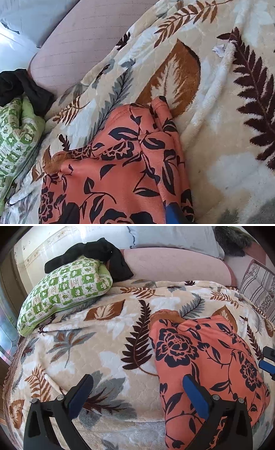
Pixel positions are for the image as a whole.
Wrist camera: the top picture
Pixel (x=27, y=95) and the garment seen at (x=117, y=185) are 0.549 metres apart.
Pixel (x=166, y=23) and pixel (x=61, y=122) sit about 0.385 metres from each other.
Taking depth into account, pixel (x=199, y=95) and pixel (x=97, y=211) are 0.177 metres apart.
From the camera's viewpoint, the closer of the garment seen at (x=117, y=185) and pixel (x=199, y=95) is the garment seen at (x=117, y=185).
